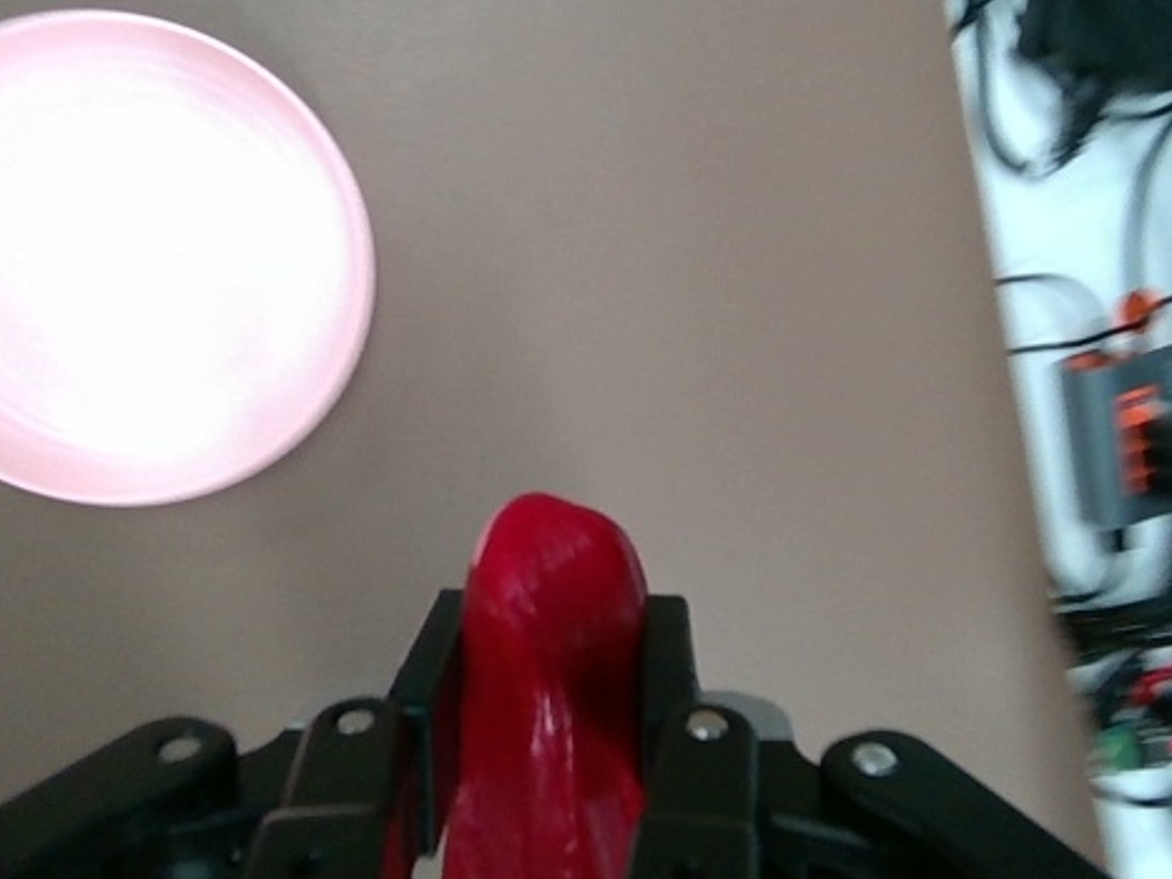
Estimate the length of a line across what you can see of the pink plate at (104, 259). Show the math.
Real size ≈ 19.8 cm
Edge pixels: (102, 13), (102, 503)
Size in the image = 503 - 13 = 490 px
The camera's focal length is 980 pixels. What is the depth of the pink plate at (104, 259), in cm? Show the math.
Distance from the camera = focal length * real size / size in the image = 980 * 19.8 / 490 = 39.6 cm
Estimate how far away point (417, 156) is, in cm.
43.4
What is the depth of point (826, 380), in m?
0.497
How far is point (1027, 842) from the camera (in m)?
0.096
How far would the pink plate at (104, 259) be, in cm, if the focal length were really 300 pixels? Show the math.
Distance from the camera = focal length * real size / size in the image = 300 * 19.8 / 490 = 12.1 cm
